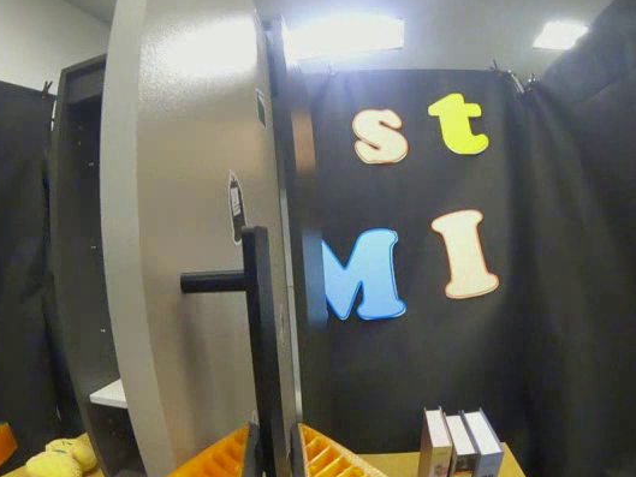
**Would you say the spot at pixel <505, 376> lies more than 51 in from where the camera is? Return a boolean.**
False

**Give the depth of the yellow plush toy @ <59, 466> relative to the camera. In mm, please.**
It's 522 mm away.

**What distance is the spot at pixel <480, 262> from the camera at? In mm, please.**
The depth is 1078 mm.

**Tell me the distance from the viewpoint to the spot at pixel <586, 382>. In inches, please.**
That's 28.6 in.

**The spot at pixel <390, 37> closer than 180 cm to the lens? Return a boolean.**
False

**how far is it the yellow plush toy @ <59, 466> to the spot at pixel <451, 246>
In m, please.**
Somewhere around 1.209 m.

